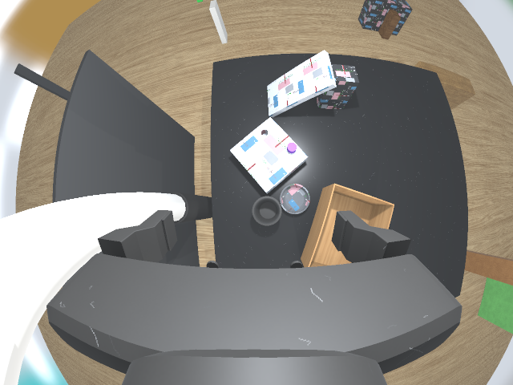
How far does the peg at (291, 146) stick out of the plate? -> 18mm
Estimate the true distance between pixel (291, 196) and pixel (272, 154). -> 120mm
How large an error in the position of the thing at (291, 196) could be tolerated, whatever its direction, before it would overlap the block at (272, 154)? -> 18mm
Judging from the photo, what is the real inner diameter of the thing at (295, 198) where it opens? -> 70mm
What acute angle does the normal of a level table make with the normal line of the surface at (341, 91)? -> 90°
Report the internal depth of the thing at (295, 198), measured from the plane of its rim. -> 16mm
